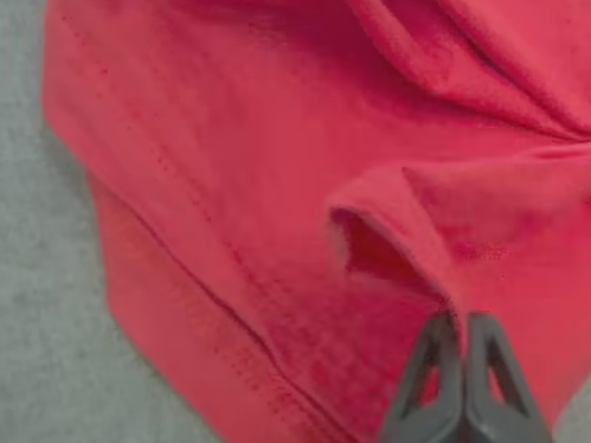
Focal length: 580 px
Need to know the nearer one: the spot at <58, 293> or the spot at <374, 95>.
Looks like the spot at <58, 293>.
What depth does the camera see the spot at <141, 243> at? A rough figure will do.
151mm from the camera.
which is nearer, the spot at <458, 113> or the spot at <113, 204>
The spot at <113, 204> sits closer.
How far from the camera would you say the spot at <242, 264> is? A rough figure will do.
It's about 149mm away.
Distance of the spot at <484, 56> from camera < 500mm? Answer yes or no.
yes
